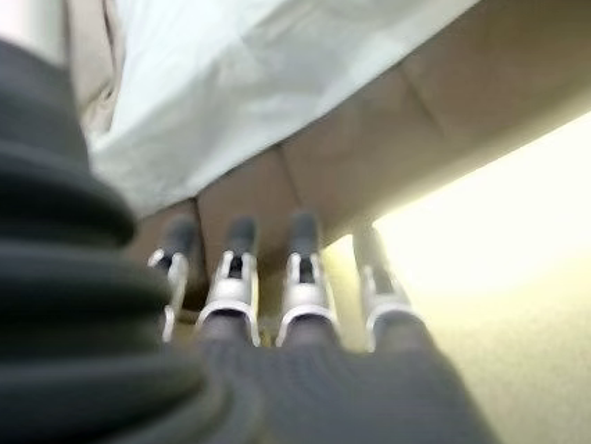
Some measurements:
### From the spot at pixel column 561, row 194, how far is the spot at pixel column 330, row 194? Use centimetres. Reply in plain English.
About 30.8 centimetres, straight-line.

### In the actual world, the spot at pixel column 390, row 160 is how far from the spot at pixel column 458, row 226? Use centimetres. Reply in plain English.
I'd say 19.0 centimetres.

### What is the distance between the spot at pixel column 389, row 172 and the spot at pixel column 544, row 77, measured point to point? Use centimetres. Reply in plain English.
Straight line: 18.8 centimetres.

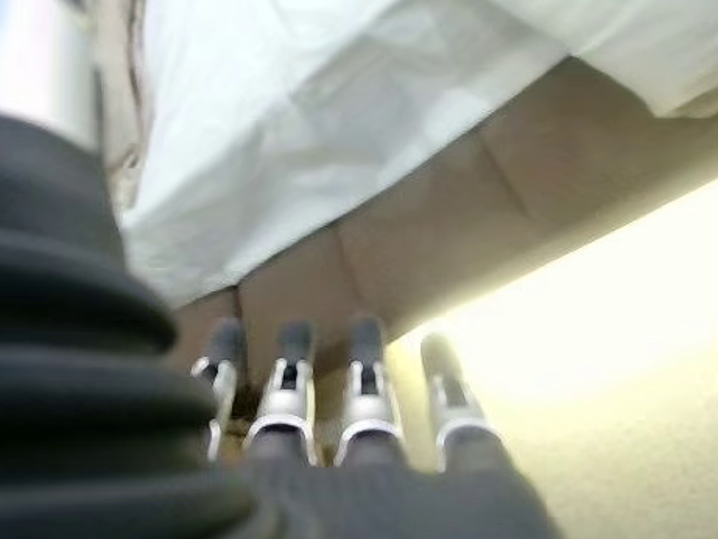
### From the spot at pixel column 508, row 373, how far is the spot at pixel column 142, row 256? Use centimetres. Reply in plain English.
About 51.2 centimetres, straight-line.

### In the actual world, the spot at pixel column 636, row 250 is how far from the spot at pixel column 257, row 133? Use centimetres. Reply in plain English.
I'd say 44.2 centimetres.

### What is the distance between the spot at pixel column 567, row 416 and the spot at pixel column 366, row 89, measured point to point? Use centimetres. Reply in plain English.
Straight line: 43.7 centimetres.

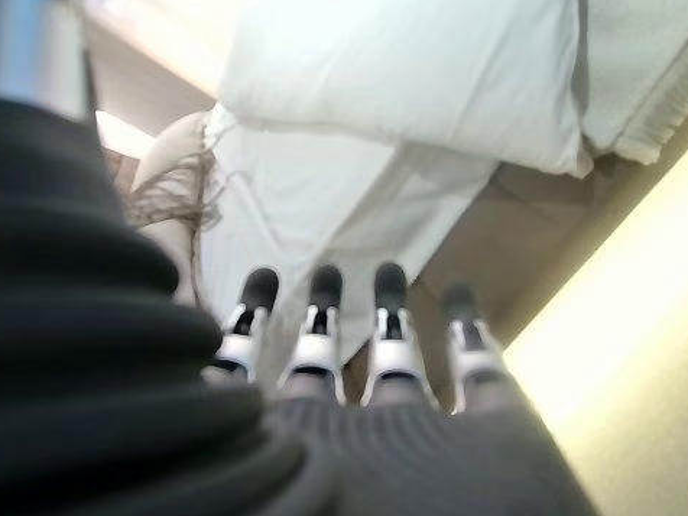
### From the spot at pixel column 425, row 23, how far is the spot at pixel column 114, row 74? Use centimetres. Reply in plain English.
About 253.5 centimetres, straight-line.

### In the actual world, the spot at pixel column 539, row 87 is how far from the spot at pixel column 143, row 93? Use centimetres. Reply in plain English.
I'd say 269.0 centimetres.

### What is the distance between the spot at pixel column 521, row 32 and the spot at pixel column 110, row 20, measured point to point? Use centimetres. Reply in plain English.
Straight line: 273.6 centimetres.

